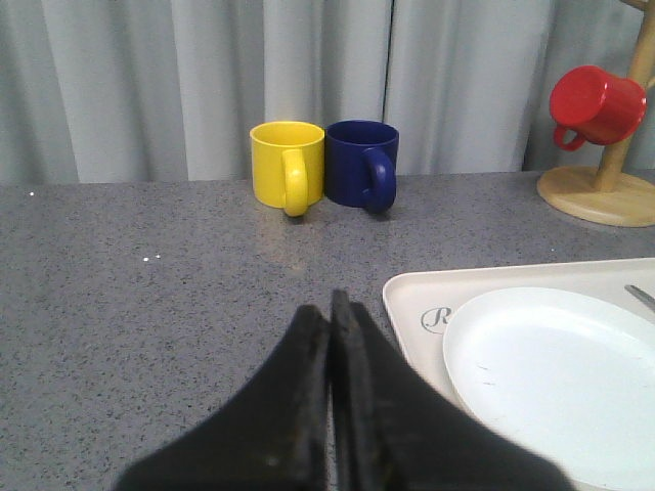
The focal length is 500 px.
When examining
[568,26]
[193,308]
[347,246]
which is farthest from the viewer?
[568,26]

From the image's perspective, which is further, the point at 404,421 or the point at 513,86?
the point at 513,86

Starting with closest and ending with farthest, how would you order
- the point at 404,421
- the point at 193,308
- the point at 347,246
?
the point at 404,421 → the point at 193,308 → the point at 347,246

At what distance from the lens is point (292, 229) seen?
1.831 feet

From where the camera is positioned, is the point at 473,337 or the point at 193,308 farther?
the point at 193,308

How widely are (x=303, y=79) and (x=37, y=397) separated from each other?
17.09 inches

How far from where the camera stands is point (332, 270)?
48.9 cm

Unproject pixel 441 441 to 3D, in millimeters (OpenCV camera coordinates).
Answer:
(14, 28, 64)

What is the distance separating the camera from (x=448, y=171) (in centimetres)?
71.1

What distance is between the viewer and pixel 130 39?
23.53 inches

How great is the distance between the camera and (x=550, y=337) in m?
0.409

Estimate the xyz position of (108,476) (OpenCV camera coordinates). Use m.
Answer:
(-0.130, 0.151, 0.301)

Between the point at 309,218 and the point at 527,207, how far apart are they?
10.48 inches

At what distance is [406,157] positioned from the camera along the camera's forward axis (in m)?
0.684

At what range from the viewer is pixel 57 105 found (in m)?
0.626

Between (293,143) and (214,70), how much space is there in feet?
0.416

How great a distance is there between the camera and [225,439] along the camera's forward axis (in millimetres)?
65

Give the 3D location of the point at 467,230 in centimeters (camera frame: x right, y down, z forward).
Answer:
(15.5, 0.9, 56.2)

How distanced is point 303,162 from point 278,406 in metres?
0.491

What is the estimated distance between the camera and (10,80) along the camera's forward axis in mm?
615

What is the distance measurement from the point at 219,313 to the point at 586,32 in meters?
0.560

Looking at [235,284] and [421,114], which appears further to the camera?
[421,114]

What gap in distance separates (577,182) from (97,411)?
1.948 feet
